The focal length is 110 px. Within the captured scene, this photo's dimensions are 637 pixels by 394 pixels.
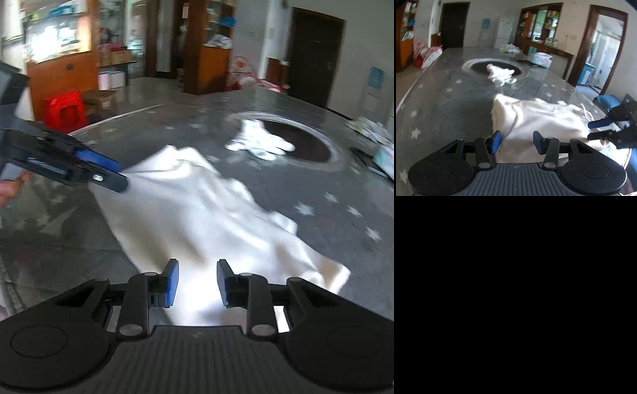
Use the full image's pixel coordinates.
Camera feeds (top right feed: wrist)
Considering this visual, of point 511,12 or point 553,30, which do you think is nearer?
point 553,30

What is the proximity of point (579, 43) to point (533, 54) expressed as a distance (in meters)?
1.818

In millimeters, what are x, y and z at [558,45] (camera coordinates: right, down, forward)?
(956, -1407, 2196)

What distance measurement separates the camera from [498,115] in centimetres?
19.6

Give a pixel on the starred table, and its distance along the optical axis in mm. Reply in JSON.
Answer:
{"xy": [441, 105], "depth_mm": 216}

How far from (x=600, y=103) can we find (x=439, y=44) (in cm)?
437.5

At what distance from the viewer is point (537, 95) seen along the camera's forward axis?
34.2 cm

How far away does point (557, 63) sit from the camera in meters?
2.368

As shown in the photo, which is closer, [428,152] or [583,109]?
[428,152]

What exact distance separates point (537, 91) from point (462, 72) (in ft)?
0.950

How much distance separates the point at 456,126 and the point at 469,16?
4.482 metres

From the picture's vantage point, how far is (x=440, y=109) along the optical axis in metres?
0.207

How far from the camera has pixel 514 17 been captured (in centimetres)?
339.1

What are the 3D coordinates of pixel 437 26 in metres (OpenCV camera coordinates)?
(-2.775, -2.735, 2.375)

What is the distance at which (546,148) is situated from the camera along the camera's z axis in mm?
103

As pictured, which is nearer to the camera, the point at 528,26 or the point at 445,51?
the point at 445,51

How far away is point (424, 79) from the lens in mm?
294

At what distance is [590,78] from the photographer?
301.2 centimetres
